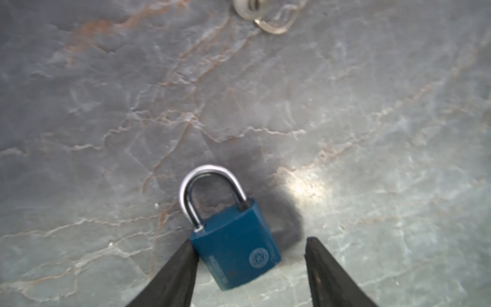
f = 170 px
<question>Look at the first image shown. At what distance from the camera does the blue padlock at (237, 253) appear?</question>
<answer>84 millimetres</answer>
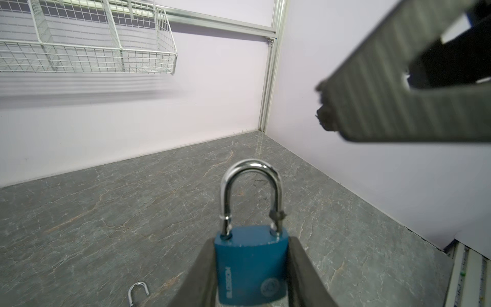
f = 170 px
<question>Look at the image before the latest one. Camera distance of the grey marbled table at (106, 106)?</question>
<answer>81 millimetres</answer>
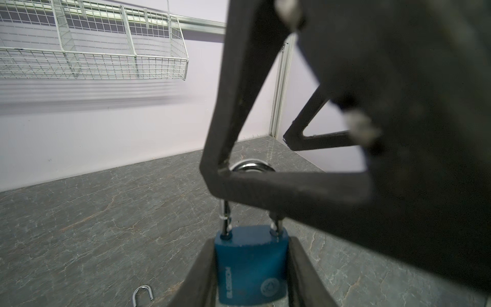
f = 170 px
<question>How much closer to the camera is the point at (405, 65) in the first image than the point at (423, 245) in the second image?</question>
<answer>319 millimetres</answer>
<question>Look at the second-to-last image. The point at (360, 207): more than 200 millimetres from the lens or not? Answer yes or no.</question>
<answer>yes</answer>
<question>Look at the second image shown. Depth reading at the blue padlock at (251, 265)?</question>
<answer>81 millimetres</answer>
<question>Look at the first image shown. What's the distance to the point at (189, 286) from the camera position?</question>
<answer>84 millimetres</answer>
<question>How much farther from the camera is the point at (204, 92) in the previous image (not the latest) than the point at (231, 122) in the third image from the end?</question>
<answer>569 millimetres</answer>
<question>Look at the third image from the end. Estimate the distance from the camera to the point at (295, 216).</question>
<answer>101 millimetres</answer>
